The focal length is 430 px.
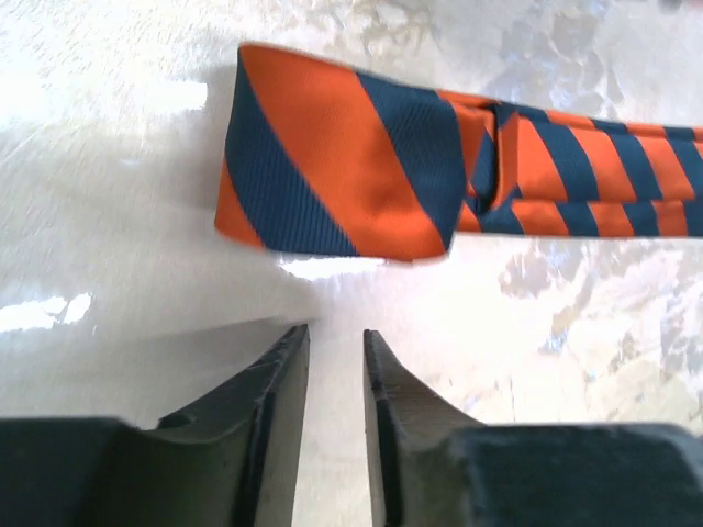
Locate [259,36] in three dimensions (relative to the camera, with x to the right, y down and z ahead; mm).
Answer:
(-32, -73, 135)

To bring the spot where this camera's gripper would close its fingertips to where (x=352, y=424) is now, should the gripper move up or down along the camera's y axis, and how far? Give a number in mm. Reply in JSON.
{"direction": "down", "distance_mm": 45}

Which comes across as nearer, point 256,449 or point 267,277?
point 256,449

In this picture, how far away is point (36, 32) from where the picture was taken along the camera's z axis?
111 mm

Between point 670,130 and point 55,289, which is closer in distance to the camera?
point 55,289

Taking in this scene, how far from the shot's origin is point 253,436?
0.234ft

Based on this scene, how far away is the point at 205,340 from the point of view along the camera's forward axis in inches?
5.91

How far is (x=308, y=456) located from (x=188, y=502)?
139mm

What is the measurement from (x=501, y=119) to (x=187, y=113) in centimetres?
11.9

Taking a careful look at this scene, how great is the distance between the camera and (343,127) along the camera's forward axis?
0.340 ft

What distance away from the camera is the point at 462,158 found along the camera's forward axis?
12.4 cm

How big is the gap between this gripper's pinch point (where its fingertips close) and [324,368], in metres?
0.032

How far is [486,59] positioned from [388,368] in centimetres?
14.0

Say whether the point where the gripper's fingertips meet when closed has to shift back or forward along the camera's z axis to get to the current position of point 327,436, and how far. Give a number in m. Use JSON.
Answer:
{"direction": "forward", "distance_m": 0.036}

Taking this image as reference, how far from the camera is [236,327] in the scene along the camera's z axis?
154 millimetres

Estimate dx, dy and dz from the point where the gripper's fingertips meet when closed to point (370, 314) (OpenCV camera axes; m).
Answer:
(0.013, -0.005, 0.032)

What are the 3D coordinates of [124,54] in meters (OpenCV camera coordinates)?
(-0.067, -0.061, 0.120)

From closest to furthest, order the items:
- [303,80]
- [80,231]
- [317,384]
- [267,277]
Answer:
[303,80] < [80,231] < [267,277] < [317,384]

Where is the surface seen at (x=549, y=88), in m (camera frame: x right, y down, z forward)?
(0.088, -0.083, 0.196)

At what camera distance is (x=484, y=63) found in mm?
177

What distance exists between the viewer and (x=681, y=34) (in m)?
0.230

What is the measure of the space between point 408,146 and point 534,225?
0.370 feet

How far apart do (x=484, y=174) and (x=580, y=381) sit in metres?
0.165

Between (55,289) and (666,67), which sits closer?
(55,289)

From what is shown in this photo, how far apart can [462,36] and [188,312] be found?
0.148 m

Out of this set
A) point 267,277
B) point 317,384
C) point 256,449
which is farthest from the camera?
point 317,384

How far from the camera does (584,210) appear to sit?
0.698ft
